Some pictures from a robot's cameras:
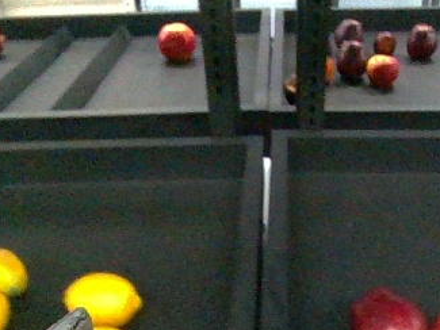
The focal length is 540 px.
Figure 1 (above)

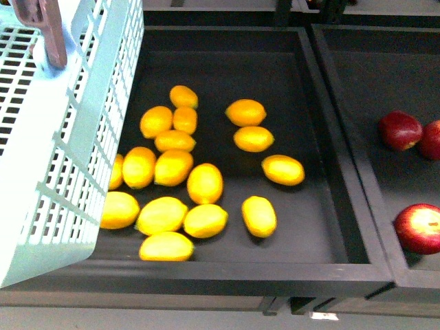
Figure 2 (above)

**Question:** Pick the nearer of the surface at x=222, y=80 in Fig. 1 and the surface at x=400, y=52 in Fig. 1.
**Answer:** surface at x=222, y=80 in Fig. 1

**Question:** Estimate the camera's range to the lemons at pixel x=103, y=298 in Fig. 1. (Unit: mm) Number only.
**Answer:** 621

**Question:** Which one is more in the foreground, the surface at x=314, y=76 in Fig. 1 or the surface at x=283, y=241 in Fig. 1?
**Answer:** surface at x=283, y=241 in Fig. 1

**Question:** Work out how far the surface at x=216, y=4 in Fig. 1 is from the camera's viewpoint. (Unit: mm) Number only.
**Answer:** 814

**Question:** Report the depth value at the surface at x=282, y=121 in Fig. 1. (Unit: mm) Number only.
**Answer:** 961

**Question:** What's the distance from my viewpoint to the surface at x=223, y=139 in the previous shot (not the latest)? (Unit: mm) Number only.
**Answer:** 892

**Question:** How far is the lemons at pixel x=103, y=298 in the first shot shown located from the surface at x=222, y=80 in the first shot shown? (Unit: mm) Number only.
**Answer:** 401

